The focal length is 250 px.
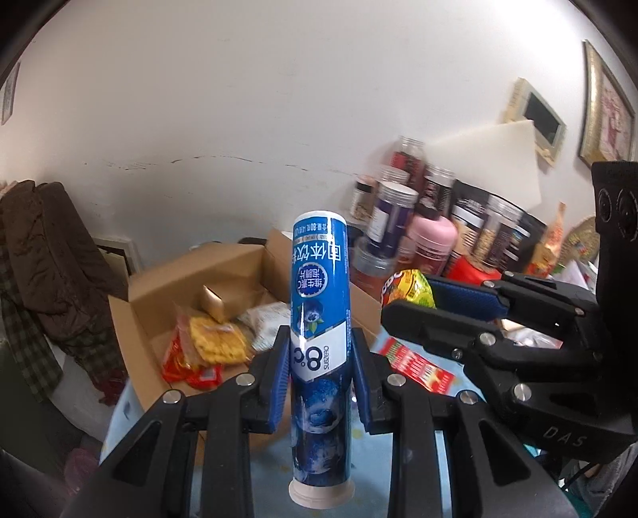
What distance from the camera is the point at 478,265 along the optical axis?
327 mm

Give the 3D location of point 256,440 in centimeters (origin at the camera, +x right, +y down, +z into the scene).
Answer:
(-7.2, 19.9, 22.9)

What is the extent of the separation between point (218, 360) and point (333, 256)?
0.750 feet

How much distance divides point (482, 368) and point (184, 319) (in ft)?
0.993

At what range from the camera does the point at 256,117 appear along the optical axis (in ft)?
1.458

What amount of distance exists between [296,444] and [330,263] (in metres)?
0.083

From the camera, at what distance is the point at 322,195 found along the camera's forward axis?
544 mm

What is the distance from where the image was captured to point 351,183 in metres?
0.524

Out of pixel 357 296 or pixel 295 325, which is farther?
pixel 357 296

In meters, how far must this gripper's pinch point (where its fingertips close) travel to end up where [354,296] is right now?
0.171

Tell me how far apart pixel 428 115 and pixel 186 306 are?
587 mm

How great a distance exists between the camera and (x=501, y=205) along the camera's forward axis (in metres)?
0.280

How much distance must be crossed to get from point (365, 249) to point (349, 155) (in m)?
0.231

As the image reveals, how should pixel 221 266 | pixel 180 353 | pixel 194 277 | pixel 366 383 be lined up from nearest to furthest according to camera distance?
1. pixel 366 383
2. pixel 180 353
3. pixel 194 277
4. pixel 221 266

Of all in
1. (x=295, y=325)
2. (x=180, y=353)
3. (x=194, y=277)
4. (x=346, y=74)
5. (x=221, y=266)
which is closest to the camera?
(x=295, y=325)

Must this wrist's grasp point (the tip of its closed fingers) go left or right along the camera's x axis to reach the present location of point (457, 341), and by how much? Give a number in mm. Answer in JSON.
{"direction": "right", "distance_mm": 53}

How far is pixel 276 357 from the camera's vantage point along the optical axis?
0.090m

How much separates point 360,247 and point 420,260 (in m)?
0.149

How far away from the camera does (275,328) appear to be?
303mm

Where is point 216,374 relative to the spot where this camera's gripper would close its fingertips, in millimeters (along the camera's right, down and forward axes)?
(-123, 92, 129)

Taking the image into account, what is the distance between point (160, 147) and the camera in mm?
475

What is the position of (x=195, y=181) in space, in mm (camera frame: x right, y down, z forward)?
(-308, -222, 534)

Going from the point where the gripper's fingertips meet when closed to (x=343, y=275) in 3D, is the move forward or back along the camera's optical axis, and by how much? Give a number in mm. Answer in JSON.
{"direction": "back", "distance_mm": 23}

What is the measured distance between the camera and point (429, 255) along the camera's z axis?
1.487ft

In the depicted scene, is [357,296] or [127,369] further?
[357,296]

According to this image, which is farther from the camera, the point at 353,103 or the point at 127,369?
the point at 353,103

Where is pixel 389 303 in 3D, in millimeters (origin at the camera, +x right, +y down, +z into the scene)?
(31, 15, 104)
